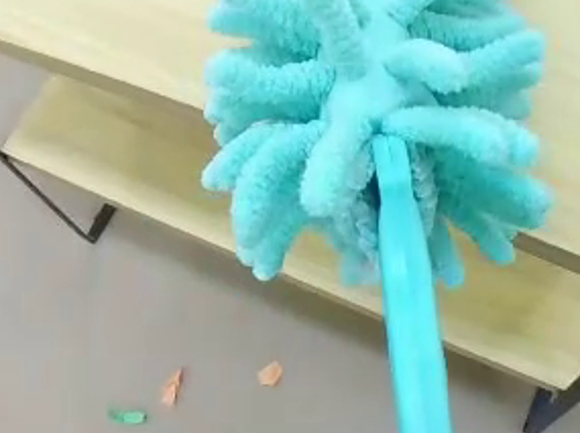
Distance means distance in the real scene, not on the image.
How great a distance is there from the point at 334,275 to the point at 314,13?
26.4cm

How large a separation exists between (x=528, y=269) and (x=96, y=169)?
0.272 m

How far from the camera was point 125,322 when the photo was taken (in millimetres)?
591

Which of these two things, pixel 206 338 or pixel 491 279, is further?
pixel 206 338

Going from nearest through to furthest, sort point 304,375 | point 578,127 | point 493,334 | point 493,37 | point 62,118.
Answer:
point 493,37 < point 578,127 < point 493,334 < point 62,118 < point 304,375

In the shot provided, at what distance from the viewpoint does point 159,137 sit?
1.509ft

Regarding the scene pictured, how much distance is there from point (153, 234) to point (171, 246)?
21mm

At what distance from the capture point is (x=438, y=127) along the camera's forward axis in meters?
0.151

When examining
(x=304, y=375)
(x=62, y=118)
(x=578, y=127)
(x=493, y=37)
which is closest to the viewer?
(x=493, y=37)

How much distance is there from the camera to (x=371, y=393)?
53.4cm

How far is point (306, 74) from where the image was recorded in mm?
163

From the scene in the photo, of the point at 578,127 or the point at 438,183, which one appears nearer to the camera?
the point at 438,183

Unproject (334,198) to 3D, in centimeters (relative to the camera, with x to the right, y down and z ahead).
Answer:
(0.9, -0.4, 15.1)

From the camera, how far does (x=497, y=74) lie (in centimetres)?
15.7

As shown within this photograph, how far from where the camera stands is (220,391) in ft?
1.820

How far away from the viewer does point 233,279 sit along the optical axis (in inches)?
23.21

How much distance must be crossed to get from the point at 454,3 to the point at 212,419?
1.455ft

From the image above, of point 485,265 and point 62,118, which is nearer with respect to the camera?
point 485,265

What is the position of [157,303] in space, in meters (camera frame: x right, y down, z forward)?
(-0.110, 0.070, 0.592)

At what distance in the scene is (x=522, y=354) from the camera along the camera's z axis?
0.370 meters

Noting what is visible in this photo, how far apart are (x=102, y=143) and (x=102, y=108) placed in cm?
2.7

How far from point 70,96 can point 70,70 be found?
22.6 centimetres

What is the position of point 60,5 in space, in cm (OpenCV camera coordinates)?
(-9.5, -8.6, 28.1)
